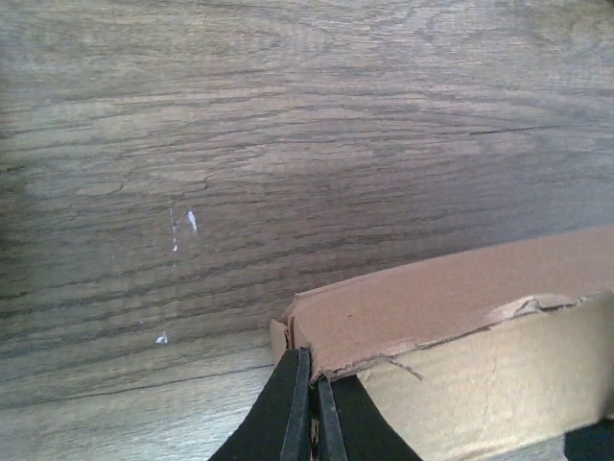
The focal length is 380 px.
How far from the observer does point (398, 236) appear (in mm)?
228

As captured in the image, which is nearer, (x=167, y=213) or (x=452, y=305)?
(x=452, y=305)

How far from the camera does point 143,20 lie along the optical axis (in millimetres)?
227

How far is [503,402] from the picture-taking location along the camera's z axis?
125 millimetres

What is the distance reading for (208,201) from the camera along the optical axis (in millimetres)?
211

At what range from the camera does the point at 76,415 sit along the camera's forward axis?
0.581ft

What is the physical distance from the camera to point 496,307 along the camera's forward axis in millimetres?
121

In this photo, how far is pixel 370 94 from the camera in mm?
246

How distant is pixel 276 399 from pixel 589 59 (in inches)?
14.01

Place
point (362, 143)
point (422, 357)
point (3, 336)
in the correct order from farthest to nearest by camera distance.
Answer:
point (362, 143) → point (3, 336) → point (422, 357)

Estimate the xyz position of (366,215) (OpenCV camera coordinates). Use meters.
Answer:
(0.033, -0.011, 0.227)

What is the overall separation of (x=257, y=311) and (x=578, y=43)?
318mm

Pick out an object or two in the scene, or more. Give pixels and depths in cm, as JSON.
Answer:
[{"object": "box", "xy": [450, 307], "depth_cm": 11.9}]

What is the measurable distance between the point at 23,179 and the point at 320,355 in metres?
0.197

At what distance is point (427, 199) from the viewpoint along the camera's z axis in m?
0.237

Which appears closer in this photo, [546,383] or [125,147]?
[546,383]

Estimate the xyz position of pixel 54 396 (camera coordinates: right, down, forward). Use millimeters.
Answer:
(-122, 77, 177)

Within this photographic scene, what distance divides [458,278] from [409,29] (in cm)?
20.1
